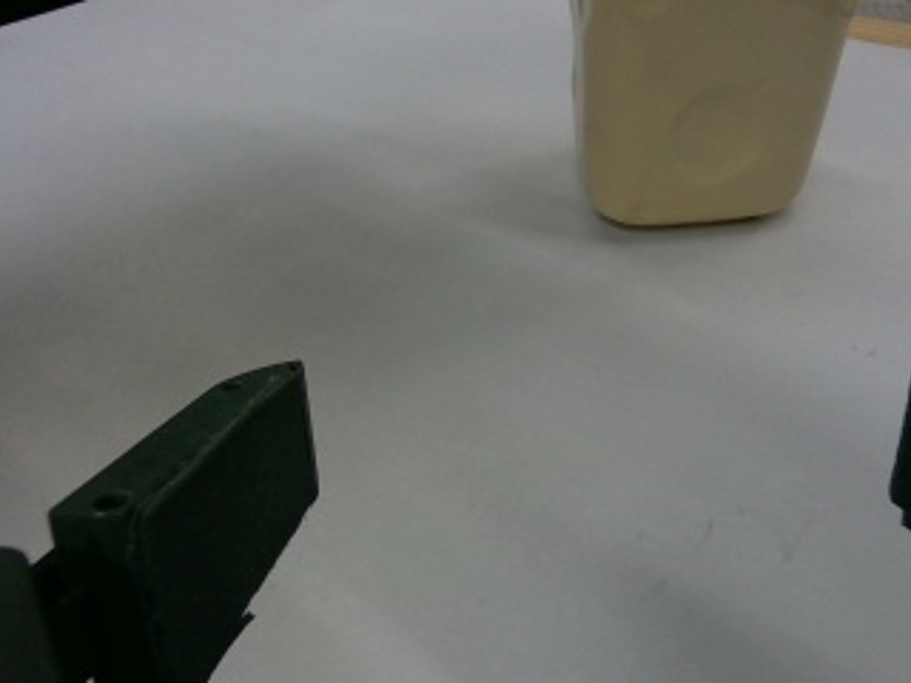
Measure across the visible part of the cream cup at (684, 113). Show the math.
Real span ≈ 8.2 cm
Edges: (576, 113), (824, 113)
Span in pixels = 824 - 576 = 248 px
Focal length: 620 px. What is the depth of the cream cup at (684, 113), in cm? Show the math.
Depth = focal length * real span / span in pixels = 620 * 8.2 / 248 = 20.5 cm
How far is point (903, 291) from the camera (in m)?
0.205
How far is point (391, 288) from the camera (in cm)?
22.3
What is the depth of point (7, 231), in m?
0.267
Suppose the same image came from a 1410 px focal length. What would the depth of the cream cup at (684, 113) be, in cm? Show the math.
Depth = focal length * real span / span in pixels = 1410 * 8.2 / 248 = 46.6 cm
